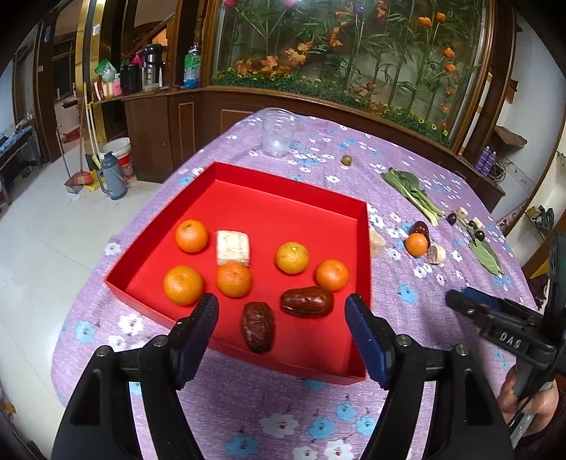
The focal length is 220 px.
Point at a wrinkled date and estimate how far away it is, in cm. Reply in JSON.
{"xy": [258, 321], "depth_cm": 16.1}
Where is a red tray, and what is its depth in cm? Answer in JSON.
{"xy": [276, 210], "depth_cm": 29.5}
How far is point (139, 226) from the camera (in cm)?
22.9
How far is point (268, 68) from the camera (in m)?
1.029
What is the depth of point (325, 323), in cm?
19.2
